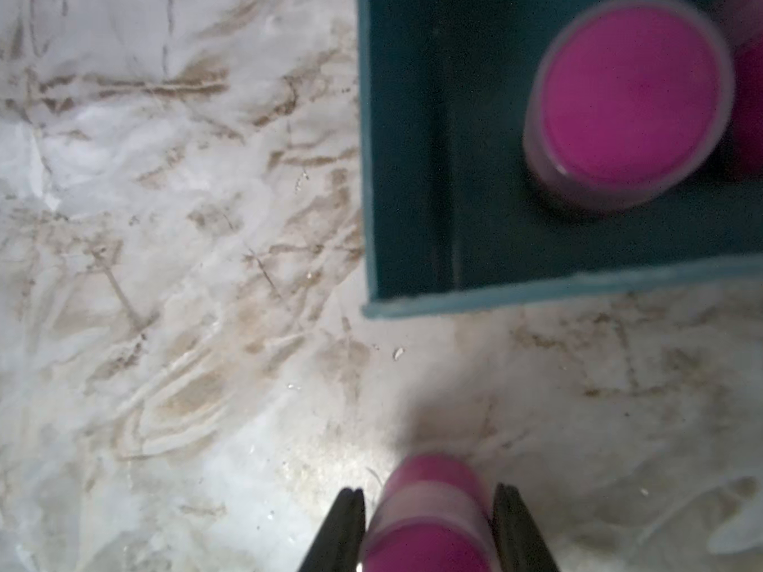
**Question:** How far from the camera would you say the magenta paint can at <629, 108> is? I need it in cm.
**Answer:** 7 cm

**Question:** Should the end effector go left or right so it's aligned with the magenta paint can at <629, 108>?
**Answer:** right

